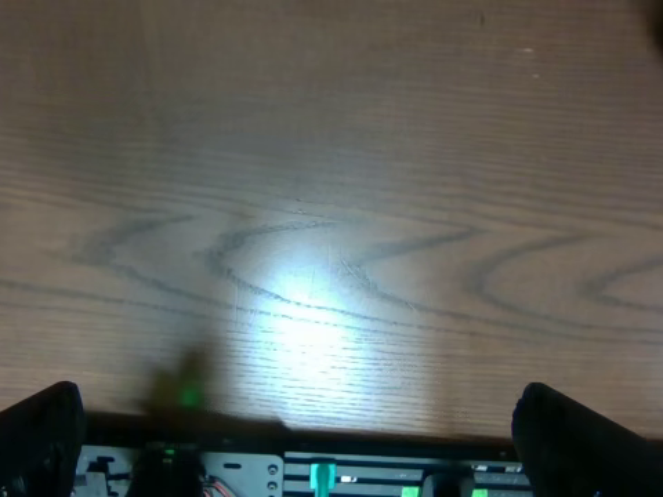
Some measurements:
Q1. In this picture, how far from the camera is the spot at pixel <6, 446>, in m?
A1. About 0.068 meters from the camera.

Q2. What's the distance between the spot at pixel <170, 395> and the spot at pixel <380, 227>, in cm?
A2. It's about 23.4 centimeters.

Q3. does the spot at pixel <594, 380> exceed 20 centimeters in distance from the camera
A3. yes

